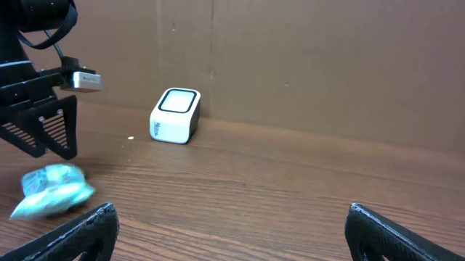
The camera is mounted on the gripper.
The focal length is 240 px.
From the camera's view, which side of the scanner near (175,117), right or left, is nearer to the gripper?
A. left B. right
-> B
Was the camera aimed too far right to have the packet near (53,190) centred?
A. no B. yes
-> B
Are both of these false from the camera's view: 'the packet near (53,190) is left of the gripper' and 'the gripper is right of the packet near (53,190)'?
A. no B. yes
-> A
